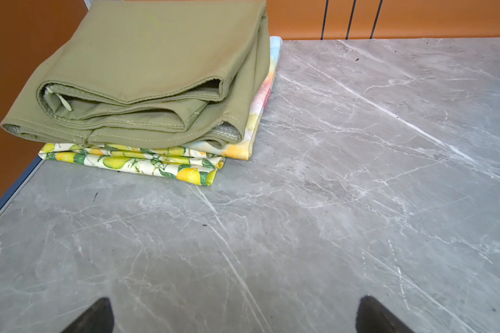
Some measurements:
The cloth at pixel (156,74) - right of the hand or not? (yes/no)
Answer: no
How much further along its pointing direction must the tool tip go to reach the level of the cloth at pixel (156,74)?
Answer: 16.8 cm
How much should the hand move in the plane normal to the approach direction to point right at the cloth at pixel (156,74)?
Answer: 7.0 cm to the left / 5.7 cm up
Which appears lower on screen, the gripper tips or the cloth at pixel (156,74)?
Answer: the gripper tips
